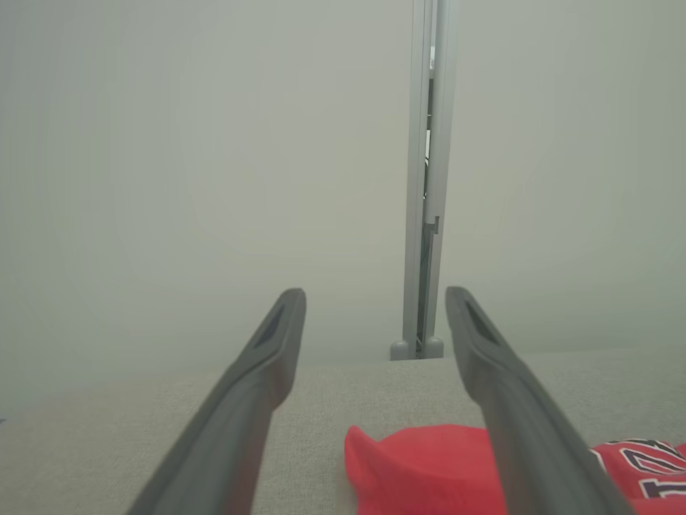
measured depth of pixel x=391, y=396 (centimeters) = 38
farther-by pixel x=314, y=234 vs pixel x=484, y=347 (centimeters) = 58
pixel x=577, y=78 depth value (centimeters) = 57
